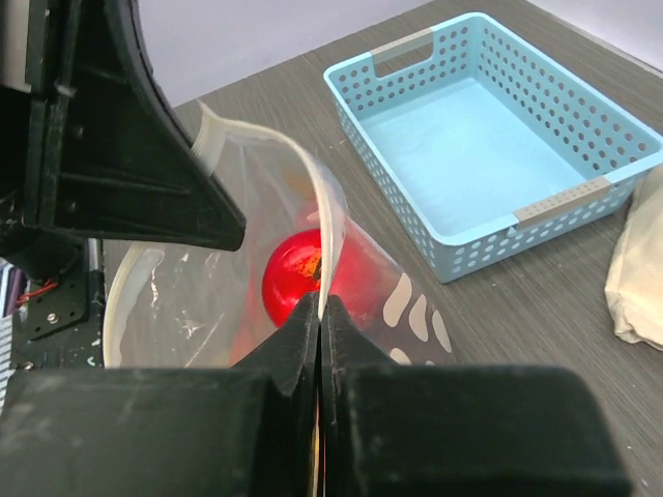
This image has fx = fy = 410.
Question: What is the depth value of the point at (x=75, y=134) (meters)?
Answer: 0.144

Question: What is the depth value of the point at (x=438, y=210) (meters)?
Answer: 0.432

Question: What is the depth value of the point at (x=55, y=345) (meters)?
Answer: 0.432

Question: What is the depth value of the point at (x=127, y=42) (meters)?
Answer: 0.136

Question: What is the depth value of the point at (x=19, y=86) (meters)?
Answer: 0.126

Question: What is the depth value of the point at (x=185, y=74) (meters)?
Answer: 0.672

